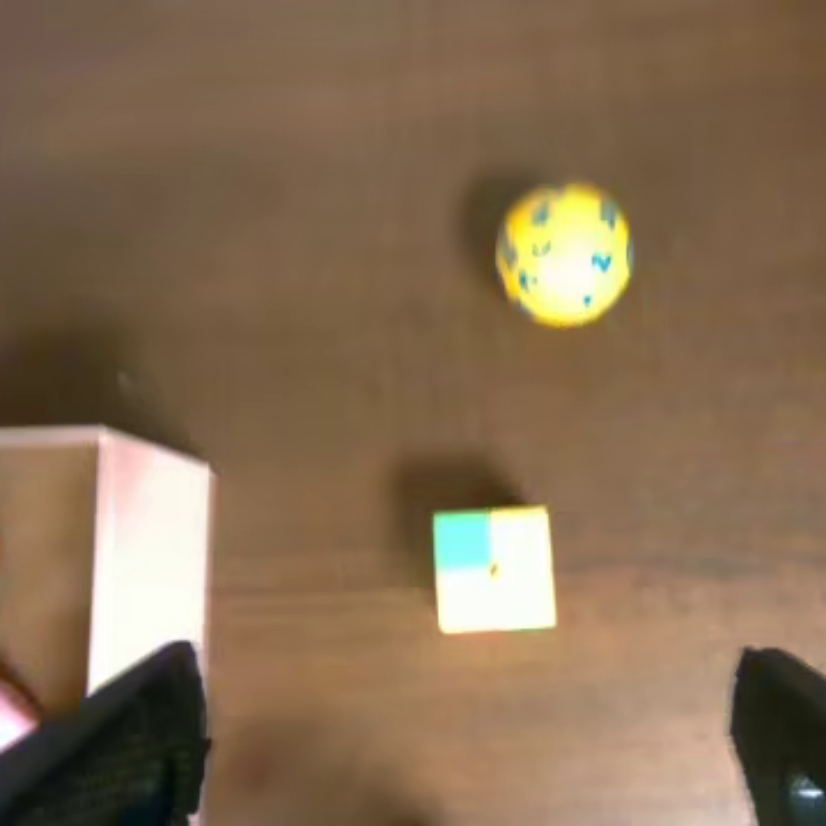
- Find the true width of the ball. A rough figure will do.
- 64 mm.
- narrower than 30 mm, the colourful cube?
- No.
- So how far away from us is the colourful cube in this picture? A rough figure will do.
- 325 mm.
